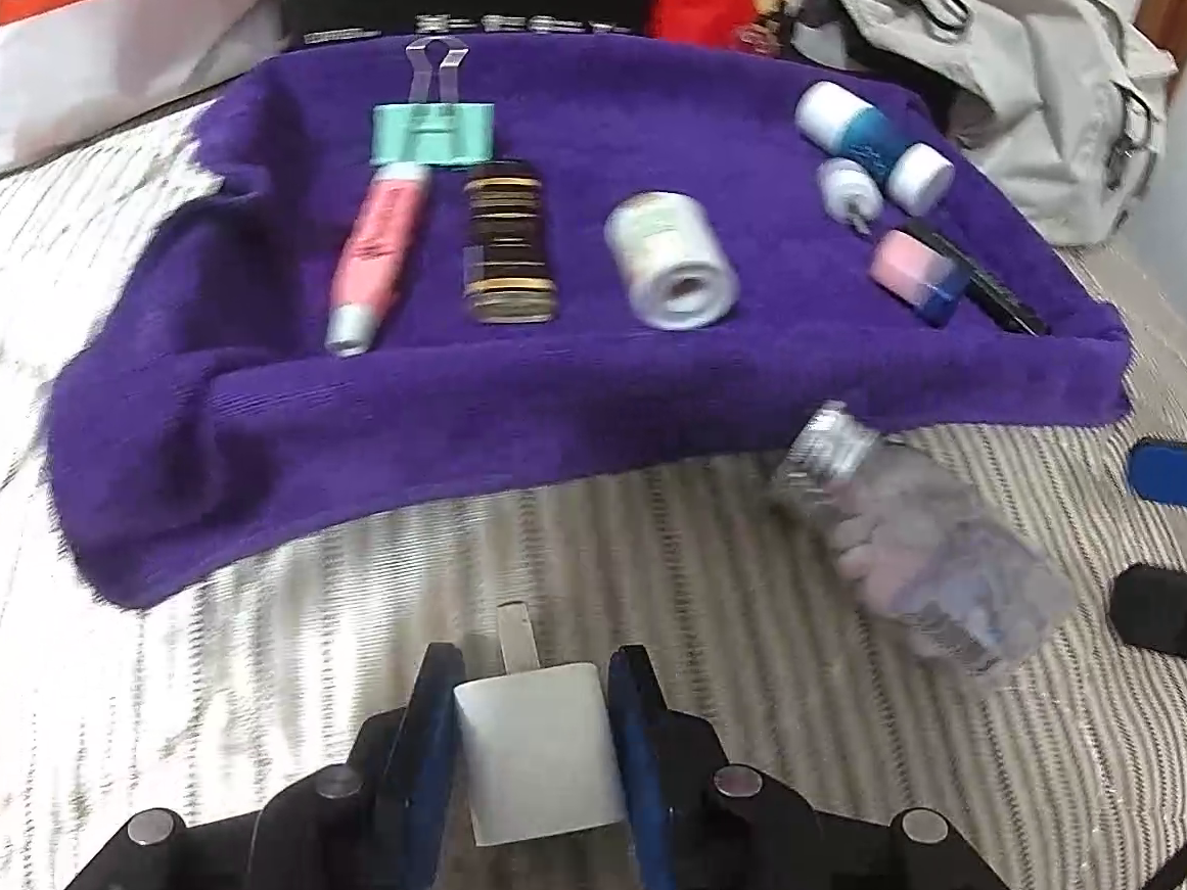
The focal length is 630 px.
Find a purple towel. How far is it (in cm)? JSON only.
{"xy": [444, 428], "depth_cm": 13.1}
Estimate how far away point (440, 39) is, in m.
0.22
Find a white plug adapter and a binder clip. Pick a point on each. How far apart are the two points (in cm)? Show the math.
White plug adapter: pixel (541, 750), depth ≈ 9.7 cm
Binder clip: pixel (434, 132), depth ≈ 20.3 cm
Difference across the image ≈ 18.3 cm
Depth difference = 20.3 - 9.7 = 10.6 cm
Total distance = sqrt(difference across the image^2 + depth difference^2) = sqrt(18.3^2 + 10.6^2) = 21.1 cm
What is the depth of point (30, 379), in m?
0.16
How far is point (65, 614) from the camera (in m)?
0.12
